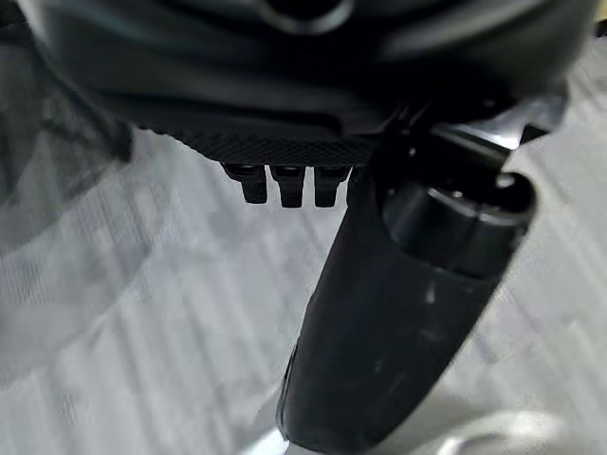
How far is the surface at (239, 242) from me, looking through this camera?
Answer:
66.3cm.
How far is the surface at (585, 427) from me, looking through this camera?
Answer:
59.3cm.
How far is the surface at (215, 288) from me, looking through this camera?
Answer:
62.8cm.
How far is the surface at (486, 395) from me, looking through this camera?
Answer:
59.0cm.
How far is the surface at (98, 118) from me, looking through this camera?
Answer:
73.5cm.
How far is the surface at (586, 81) from me, looking through this camera?
Answer:
94.6cm.
Looking at this photo, what's the depth of the surface at (302, 254)?
Answer:
66.4cm.
Please give distance of the surface at (302, 254) from the surface at (215, 288).
Answer:
20.4cm.
